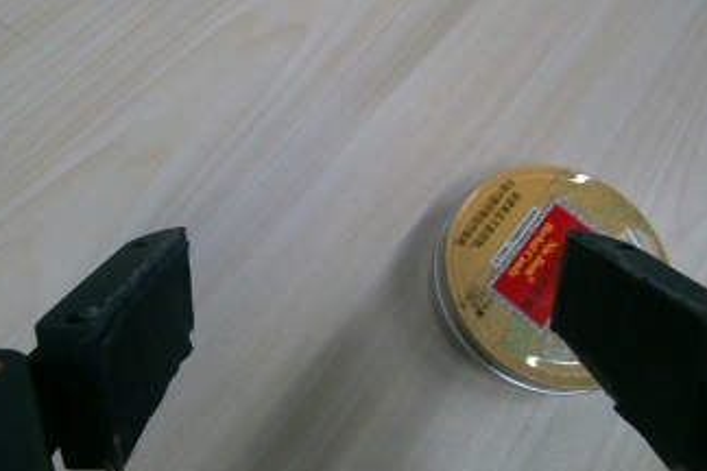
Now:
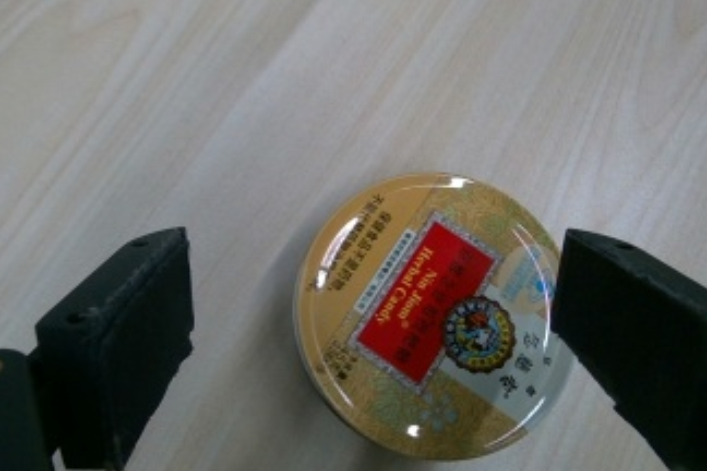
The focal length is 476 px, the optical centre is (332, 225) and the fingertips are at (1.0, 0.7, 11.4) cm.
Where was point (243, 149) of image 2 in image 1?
[386, 140]
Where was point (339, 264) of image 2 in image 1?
[479, 228]
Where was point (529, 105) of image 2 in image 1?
[623, 129]
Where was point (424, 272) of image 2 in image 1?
[547, 242]
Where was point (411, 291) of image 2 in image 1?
[536, 254]
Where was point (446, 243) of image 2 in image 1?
[564, 221]
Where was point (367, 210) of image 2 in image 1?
[502, 189]
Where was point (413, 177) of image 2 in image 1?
[538, 168]
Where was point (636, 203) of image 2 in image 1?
out of view
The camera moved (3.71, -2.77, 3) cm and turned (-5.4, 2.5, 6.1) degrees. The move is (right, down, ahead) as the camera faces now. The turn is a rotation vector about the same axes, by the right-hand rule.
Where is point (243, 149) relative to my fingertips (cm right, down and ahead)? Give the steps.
Match in image 1: (386, 140)
Lens distortion: small
With the camera's turn undone = (386, 140) rotated by (5.4, -2.5, -6.1) degrees = (354, 89)
Shift in x = 354 - 243 = 111 px
Pixels from centre = 354 - 332 = 22 px
Depth = (focal length * move right - pixels from centre * move ahead) / shift = (476 * 3.71 - 22 * 3) / 111 = (1765.96 - 66) / 111 = 1699.96 / 111 = 15.3 cm
Right of the camera = (x - centre x) * depth / focal length = (243 - 332) * 15.3 / 476 = -2.9 cm
Down from the camera = (y - centre y) * depth / focal length = (149 - 225) * 15.3 / 476 = -2.4 cm
Offset = (right, down, depth) - fingertips = (-2.9, -2.4, 15.3) - (1.0, 0.7, 11.4) = (-3.9, -3.1, 3.9) cm
Would closing now pinch that exact spot? no
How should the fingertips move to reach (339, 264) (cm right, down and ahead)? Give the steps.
Match in image 1: (479, 228)
Lens distortion: small
With the camera's turn undone = (479, 228) rotated by (5.4, -2.5, -6.1) degrees = (454, 169)
Shift in x = 454 - 339 = 115 px
Pixels from centre = 454 - 332 = 122 px
Depth = (focal length * move right - pixels from centre * move ahead) / shift = (476 * 3.71 - 122 * 3) / 115 = (1765.96 - 366) / 115 = 1399.96 / 115 = 12.2 cm
Right of the camera = (x - centre x) * depth / focal length = (339 - 332) * 12.2 / 476 = 0.2 cm
Down from the camera = (y - centre y) * depth / focal length = (264 - 225) * 12.2 / 476 = 1.0 cm
Offset = (right, down, depth) - fingertips = (0.2, 1.0, 12.2) - (1.0, 0.7, 11.4) = (-0.8, 0.3, 0.8) cm
Would closing now pinch that exact spot? maybe
